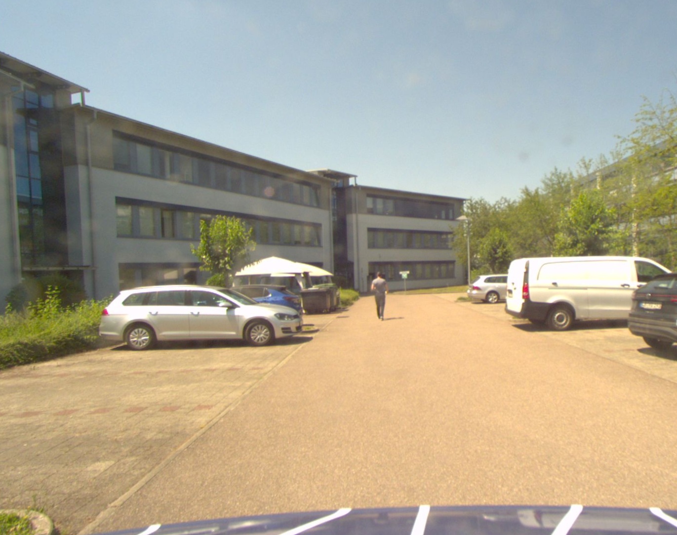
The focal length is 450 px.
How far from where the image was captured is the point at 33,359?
1041 centimetres

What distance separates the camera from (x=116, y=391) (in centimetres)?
779

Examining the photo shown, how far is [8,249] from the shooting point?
19945 mm

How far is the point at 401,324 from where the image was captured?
15109 millimetres

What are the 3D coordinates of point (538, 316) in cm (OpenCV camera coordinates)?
(503, 122, 1041)

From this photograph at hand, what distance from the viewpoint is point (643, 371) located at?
20.6 feet

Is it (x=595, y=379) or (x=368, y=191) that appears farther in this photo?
(x=368, y=191)

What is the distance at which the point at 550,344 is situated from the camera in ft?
30.8

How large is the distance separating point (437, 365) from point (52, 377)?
23.1ft

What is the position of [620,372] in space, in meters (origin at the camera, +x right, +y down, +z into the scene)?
(4.52, 1.67, 6.40)

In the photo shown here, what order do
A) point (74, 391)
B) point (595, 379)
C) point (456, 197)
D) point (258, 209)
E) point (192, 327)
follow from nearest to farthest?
point (595, 379), point (74, 391), point (192, 327), point (258, 209), point (456, 197)

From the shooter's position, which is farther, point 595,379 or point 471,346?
point 471,346

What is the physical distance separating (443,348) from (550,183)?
90.9ft

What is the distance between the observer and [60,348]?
1118cm

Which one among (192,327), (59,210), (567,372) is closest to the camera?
(567,372)

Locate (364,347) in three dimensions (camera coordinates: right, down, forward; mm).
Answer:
(715, 1886, 10717)

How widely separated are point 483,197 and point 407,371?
34.6m

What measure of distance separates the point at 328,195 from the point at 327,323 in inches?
938

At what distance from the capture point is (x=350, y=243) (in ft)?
139

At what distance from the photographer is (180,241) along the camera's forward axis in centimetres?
2719

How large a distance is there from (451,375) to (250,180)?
27085 millimetres

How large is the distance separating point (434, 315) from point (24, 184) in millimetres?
18201

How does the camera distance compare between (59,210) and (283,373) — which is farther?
(59,210)
